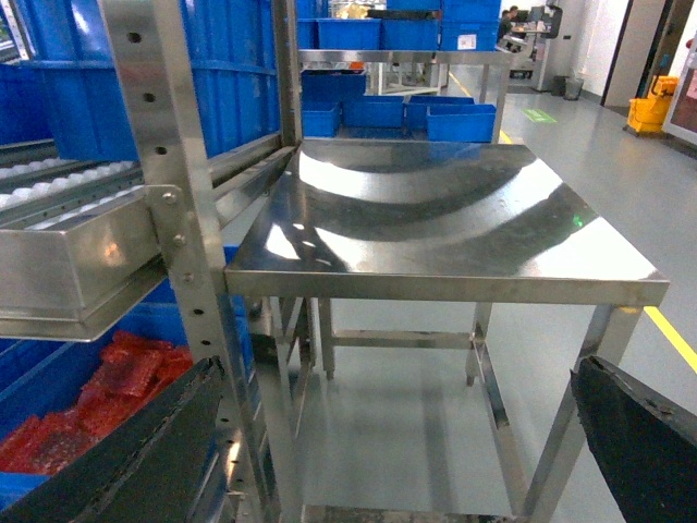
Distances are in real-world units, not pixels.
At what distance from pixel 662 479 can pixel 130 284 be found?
1.479ft

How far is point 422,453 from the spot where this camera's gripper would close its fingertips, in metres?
1.231

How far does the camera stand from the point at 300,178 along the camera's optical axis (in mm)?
846

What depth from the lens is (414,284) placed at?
20.97 inches

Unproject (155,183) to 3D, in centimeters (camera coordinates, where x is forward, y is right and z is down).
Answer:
(43.9, -20.0, -8.8)

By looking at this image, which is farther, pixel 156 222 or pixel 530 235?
pixel 530 235

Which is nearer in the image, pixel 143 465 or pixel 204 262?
pixel 143 465

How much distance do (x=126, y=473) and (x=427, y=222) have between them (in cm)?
62.5

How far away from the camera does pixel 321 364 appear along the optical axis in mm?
1525

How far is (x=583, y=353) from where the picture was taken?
24.77 inches

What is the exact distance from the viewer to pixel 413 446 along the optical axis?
1.239 m

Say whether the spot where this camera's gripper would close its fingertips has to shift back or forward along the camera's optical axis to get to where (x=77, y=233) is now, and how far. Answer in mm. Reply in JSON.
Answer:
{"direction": "forward", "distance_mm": 245}

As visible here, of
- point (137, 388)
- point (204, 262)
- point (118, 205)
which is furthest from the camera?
point (137, 388)

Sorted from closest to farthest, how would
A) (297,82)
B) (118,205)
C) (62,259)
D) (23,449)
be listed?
(62,259) < (118,205) < (23,449) < (297,82)

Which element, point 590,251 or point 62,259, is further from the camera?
point 590,251

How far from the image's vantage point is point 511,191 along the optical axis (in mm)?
783

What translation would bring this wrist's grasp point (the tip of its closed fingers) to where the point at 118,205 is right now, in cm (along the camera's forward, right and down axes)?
(30.5, -22.8, -8.4)

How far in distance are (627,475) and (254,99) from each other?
1008 millimetres

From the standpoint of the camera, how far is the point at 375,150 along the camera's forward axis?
101.1cm

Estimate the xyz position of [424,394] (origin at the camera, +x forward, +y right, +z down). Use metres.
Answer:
(1.405, 0.225, 0.400)

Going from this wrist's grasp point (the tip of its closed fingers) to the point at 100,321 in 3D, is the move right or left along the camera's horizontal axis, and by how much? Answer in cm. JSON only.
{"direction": "left", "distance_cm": 23.4}

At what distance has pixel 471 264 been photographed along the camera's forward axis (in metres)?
0.553

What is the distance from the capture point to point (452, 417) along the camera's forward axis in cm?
132.5

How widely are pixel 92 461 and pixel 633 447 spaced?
0.308 ft

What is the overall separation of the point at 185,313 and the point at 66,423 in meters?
0.461

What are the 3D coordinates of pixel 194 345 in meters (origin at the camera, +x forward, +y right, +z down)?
(0.554, -0.202, 0.095)

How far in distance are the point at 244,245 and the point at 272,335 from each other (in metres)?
0.128
